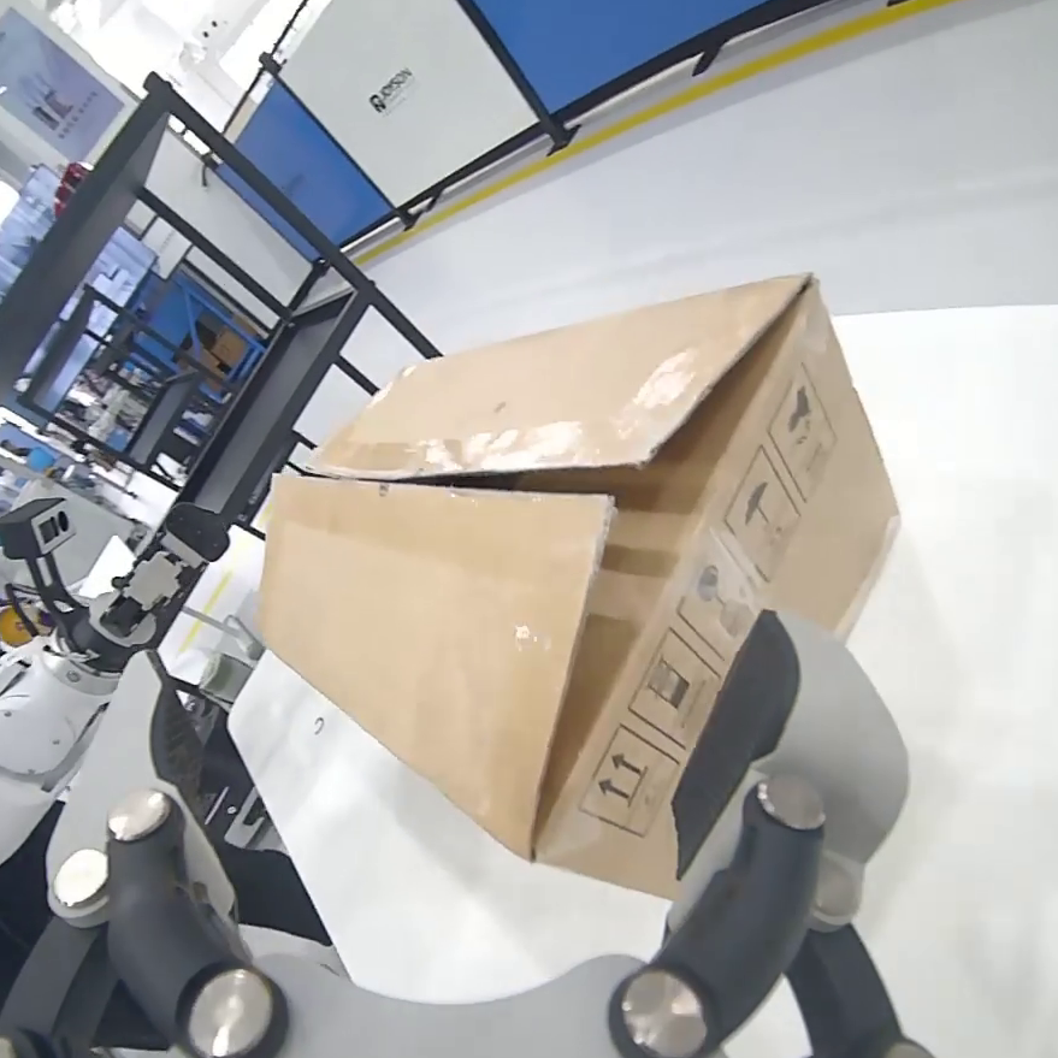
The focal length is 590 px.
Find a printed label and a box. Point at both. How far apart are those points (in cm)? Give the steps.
Printed label: at (630, 785), depth: about 21.9 cm
Box: at (527, 568), depth: about 21.3 cm
Gap across the image: about 9.0 cm
Depth gap = 21.9 - 21.3 = 0.6 cm
Total distance = sqrt(gap across the image^2 + depth gap^2) = sqrt(9.0^2 + 0.6^2) = 9.0 cm
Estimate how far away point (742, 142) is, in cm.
173.1
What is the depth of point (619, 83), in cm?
227.5
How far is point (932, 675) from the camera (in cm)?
27.0
